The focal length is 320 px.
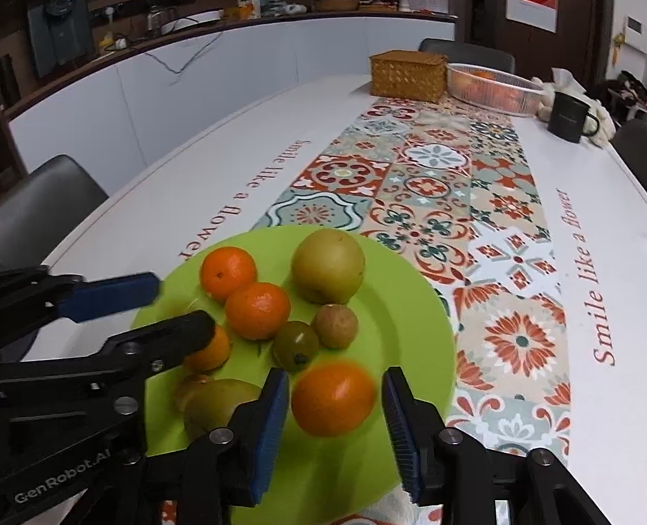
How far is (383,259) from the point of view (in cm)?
23.1

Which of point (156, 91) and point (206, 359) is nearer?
point (206, 359)

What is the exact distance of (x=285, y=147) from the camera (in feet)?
1.471

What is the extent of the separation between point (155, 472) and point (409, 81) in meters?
0.740

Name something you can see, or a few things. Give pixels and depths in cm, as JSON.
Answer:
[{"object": "yellow-green pear", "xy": [327, 265], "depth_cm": 19.6}, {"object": "dark mug", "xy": [569, 116], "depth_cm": 45.9}, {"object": "wicker box", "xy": [408, 74], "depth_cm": 58.8}, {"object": "blurred mandarin", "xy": [333, 399], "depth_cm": 10.4}, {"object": "green plate", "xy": [412, 296], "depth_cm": 20.4}]

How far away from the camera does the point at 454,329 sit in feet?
0.671

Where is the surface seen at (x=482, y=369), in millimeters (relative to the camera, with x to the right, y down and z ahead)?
(103, 68, 179)

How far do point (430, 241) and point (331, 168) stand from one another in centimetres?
17.2

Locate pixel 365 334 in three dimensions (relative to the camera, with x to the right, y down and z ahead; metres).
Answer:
(0.027, 0.047, 0.200)

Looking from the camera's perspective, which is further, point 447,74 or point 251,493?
point 447,74

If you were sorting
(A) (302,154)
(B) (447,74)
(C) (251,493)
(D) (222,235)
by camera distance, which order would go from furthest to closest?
(B) (447,74)
(A) (302,154)
(D) (222,235)
(C) (251,493)

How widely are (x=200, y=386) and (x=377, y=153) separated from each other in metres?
0.366

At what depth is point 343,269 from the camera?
0.196 m

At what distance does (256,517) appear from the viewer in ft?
0.368

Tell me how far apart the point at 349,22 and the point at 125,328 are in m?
1.810

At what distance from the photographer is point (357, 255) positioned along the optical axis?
0.202m

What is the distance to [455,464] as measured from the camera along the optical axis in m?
0.059

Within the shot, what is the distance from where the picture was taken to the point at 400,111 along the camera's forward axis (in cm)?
55.7
